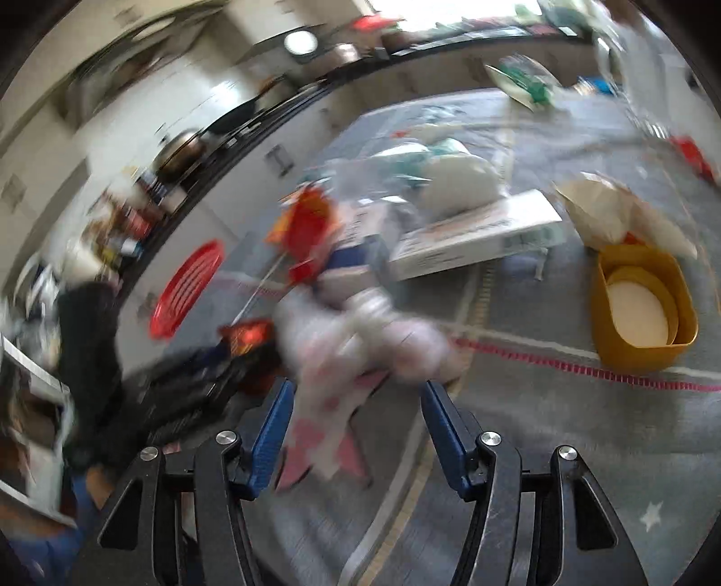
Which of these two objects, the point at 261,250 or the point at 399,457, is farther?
the point at 261,250

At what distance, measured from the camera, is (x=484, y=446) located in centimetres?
7.0

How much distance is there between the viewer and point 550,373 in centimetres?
11.7

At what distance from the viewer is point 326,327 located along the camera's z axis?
0.511 ft

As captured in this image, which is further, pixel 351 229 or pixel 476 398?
pixel 351 229

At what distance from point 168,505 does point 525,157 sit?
1.169 feet

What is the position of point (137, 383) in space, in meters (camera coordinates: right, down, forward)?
(-0.170, 0.057, 0.161)

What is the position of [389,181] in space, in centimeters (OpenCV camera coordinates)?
(2.4, -9.0, 17.7)

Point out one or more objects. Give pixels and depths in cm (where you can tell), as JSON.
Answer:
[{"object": "bag", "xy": [343, 361], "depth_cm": 14.5}, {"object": "yellow tub", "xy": [604, 325]}]

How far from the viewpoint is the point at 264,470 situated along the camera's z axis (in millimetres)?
69

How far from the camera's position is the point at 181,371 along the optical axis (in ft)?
0.636

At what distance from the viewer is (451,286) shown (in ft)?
0.583

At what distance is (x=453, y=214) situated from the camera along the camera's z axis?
0.181m

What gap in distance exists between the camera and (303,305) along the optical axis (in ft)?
0.582

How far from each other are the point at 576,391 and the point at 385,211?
0.156 m

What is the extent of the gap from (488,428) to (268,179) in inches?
45.88

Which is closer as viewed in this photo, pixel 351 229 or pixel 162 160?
pixel 351 229
